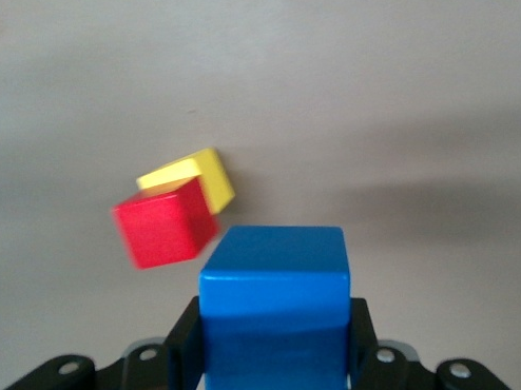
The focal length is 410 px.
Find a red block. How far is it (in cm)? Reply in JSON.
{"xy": [166, 223], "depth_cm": 27.5}
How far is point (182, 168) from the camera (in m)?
0.319
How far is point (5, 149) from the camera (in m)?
0.389
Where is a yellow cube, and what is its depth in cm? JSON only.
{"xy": [204, 164], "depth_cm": 33.7}
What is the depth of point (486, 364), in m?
0.383
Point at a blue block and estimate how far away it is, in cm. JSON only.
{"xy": [274, 281], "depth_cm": 13.3}
